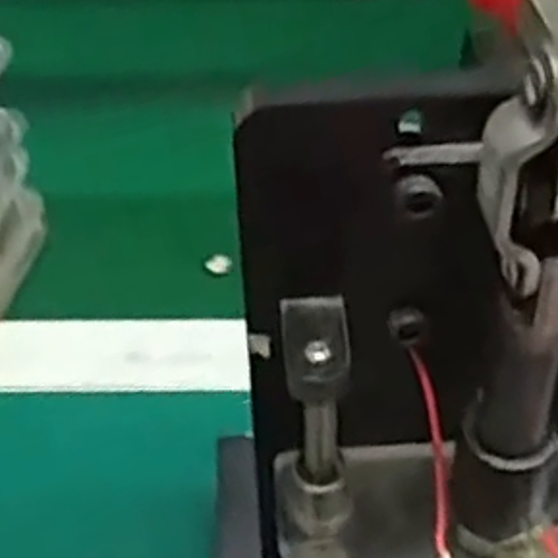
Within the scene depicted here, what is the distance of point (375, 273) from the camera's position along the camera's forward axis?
269 millimetres

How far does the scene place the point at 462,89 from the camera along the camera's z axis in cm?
22.4

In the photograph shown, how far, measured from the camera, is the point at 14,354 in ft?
1.627

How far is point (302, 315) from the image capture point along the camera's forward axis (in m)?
0.263

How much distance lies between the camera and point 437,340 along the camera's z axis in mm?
271
